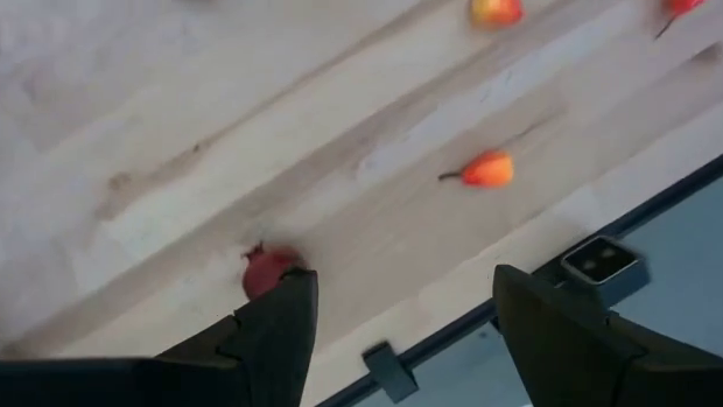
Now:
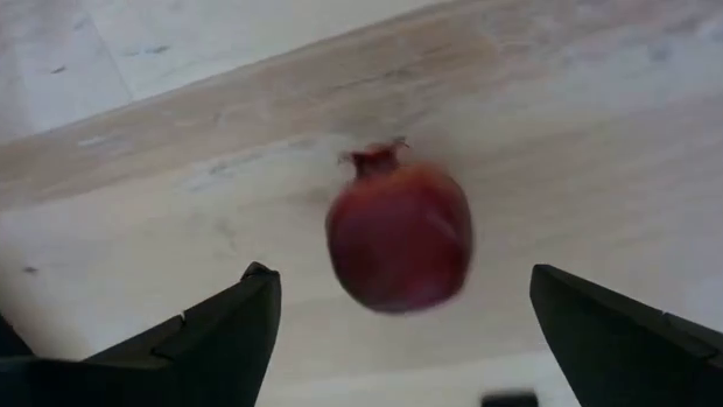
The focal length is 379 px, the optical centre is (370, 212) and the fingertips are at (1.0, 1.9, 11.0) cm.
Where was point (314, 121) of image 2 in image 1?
[226, 244]
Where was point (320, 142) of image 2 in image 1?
[231, 252]
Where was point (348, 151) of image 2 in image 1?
[243, 252]
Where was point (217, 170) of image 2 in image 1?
[187, 280]
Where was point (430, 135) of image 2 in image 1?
[276, 234]
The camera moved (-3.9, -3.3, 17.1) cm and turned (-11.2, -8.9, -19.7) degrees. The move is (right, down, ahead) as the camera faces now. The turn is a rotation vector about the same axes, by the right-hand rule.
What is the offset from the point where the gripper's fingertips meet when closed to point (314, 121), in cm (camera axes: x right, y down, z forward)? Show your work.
Same point in image 1: (226, 244)
Lens distortion: small, but the shift is too small to rely on once the turn is undone
Depth ≈ 13.3 cm
Right of the camera = (x − centre x) × depth / focal length = (314 − 370) × 13.3 / 379 = -2.0 cm
Down from the camera = (y − centre y) × depth / focal length = (121 − 212) × 13.3 / 379 = -3.2 cm
From the fingertips = (right, down, depth) − fingertips = (-2.0, -3.2, 13.3) − (1.0, 1.9, 11.0) = (-3.0, -5.1, 2.3) cm
Between the fingers? no
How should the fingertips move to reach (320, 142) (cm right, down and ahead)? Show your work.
Same point in image 1: (231, 252)
Lens distortion: small
Without the rotation = (231, 252) rotated by (11.2, 8.9, 19.7) degrees = (300, 141)
Parallax in x = 300 − 320 = -20 px
Pixels from centre = 300 − 370 = -70 px
Depth = (focal length × move right − pixels from centre × move ahead) / parallax = (379 × (-3.9) − (-70) × 17.1) / (-20) = (-1478.1 − (-1197)) / (-20) = -281.1 / (-20) = 14.1 cm
Right of the camera = (x − centre x) × depth / focal length = (320 − 370) × 14.1 / 379 = -1.9 cm
Down from the camera = (y − centre y) × depth / focal length = (142 − 212) × 14.1 / 379 = -2.6 cm
From the fingertips = (right, down, depth) − fingertips = (-1.9, -2.6, 14.1) − (1.0, 1.9, 11.0) = (-2.9, -4.5, 3.1) cm
Between the fingers? no
